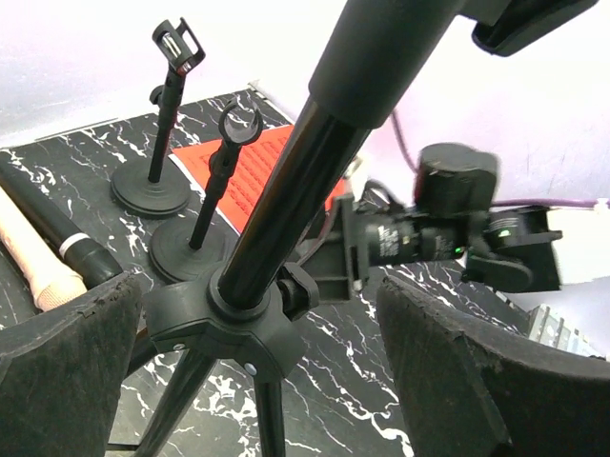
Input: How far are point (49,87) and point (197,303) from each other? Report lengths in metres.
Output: 0.536 metres
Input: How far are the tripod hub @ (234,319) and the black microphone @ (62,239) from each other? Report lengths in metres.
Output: 0.361 metres
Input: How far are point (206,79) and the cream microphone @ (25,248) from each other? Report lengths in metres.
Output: 0.494 metres
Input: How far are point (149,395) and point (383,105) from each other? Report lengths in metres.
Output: 0.388 metres
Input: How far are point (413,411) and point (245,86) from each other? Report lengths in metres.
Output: 0.864 metres
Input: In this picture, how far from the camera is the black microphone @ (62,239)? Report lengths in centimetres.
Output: 42.8 centimetres
